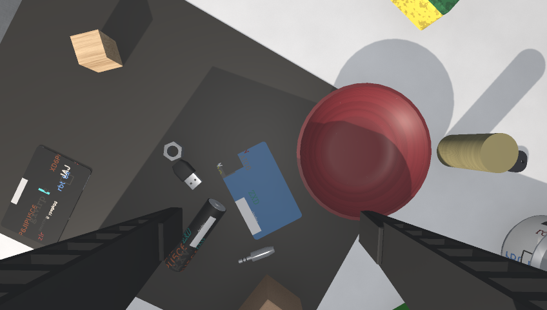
<question>I'm teleoperating. How do I nudge the gripper in its own frame to get to the plug @ (258, 254), in cm?</question>
<answer>left by 1.3, then down by 6.8, then forward by 9.4</answer>
<question>How far left or right, up or down, and forward or back must the fingertips move to reach the cylinder @ (478, 152), in cm?</question>
<answer>right by 17.3, then up by 3.5, then forward by 6.8</answer>
<question>Should you shift left or right to be lined up with the block @ (96, 51)?</question>
<answer>left</answer>
